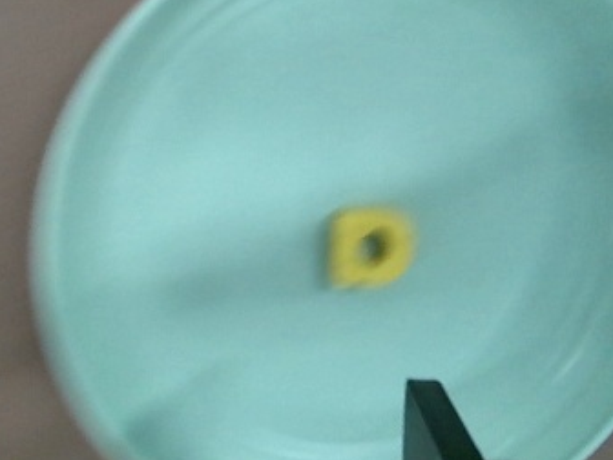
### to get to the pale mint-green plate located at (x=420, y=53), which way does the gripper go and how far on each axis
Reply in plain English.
6.4 cm to the right, 7.9 cm up and 6.1 cm forward, gripper frame.

